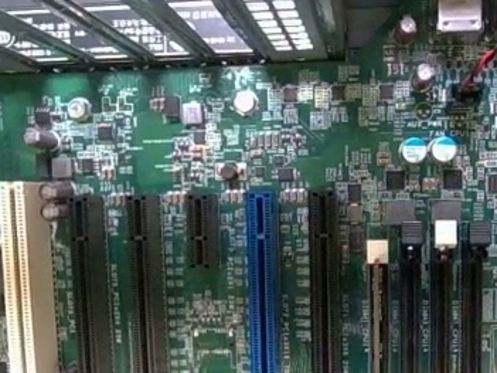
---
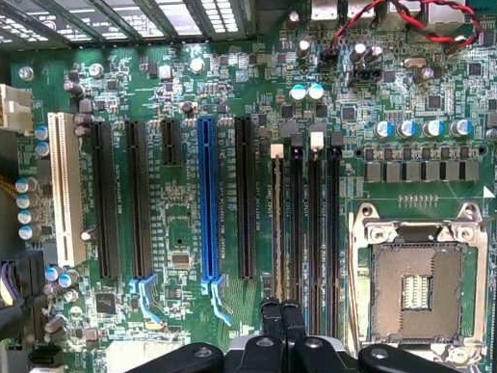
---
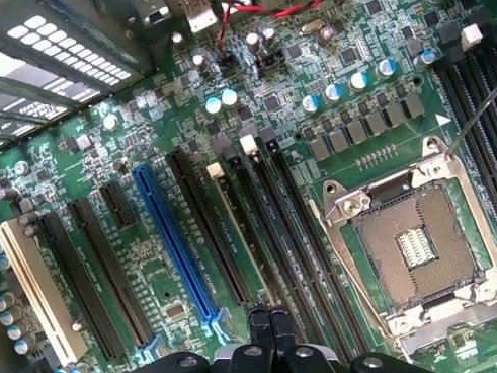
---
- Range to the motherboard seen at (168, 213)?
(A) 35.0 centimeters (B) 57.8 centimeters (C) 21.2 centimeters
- C
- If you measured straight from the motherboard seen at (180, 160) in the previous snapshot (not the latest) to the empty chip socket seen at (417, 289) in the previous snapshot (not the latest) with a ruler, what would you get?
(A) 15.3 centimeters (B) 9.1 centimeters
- A
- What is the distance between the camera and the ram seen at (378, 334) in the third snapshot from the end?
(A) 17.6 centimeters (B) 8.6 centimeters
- A
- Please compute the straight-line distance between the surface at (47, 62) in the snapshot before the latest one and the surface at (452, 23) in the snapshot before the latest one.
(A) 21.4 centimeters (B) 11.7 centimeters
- A
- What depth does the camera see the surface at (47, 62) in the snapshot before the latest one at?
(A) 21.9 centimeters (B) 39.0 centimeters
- A
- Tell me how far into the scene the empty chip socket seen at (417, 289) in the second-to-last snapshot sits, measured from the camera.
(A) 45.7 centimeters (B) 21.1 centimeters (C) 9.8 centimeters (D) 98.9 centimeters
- B
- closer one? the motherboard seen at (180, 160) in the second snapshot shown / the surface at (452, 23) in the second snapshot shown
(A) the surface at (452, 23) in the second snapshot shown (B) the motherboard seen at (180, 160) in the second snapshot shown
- A
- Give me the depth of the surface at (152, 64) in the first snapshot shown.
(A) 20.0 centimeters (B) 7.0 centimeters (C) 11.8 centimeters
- A
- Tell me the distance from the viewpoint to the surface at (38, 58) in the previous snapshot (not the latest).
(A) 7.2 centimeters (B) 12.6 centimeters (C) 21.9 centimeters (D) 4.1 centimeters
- C
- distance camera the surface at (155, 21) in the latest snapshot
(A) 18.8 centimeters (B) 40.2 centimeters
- A
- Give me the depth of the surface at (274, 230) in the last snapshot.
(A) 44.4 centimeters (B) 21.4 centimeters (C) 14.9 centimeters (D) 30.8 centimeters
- B
